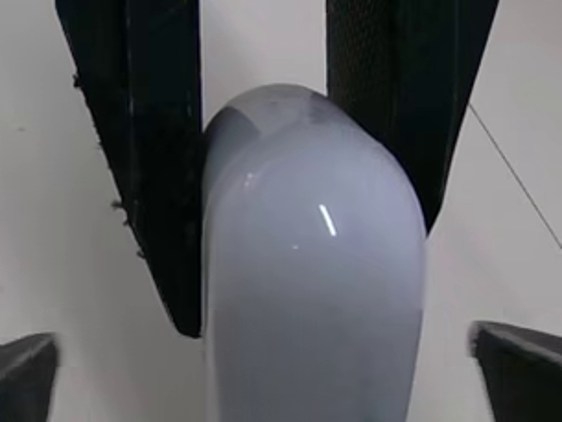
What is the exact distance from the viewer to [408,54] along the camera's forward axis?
0.327ft

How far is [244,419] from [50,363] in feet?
0.085

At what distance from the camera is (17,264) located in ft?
0.640

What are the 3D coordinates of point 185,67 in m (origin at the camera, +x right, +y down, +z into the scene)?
(-0.013, -0.019, 0.095)

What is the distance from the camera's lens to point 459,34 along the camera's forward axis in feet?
0.321

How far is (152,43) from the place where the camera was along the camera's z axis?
9.3 cm

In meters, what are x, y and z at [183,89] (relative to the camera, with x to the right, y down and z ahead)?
(-0.013, -0.016, 0.094)

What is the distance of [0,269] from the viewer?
0.631 ft

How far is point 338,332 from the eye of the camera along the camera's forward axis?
77mm

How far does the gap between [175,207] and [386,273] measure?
0.106 feet

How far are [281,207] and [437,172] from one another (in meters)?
0.033

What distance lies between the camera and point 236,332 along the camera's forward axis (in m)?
0.078

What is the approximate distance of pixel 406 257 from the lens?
8.1cm

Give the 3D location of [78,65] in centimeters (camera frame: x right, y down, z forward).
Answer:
(-2.6, -1.9, 9.3)

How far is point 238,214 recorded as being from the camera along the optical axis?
79mm
